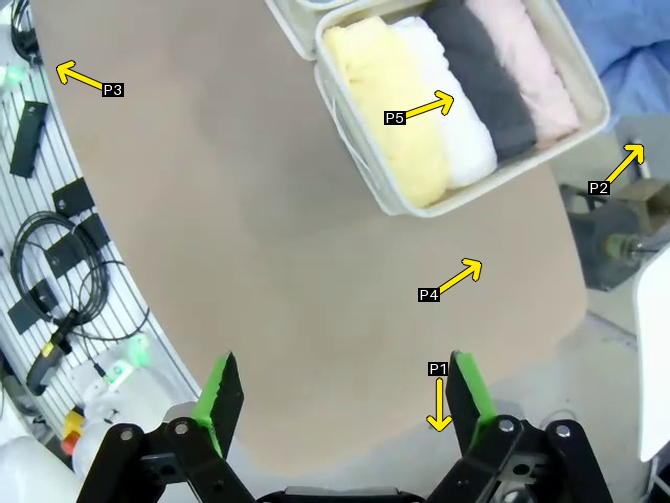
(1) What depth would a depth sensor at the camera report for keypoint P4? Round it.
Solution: ~50 cm.
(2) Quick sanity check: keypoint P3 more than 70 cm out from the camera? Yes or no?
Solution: No.
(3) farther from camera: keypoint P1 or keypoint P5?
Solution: Keypoint P1.
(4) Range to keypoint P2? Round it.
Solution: ~142 cm.
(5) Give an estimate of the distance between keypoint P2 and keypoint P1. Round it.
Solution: ~173 cm.
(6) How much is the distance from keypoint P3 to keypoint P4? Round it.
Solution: ~68 cm.
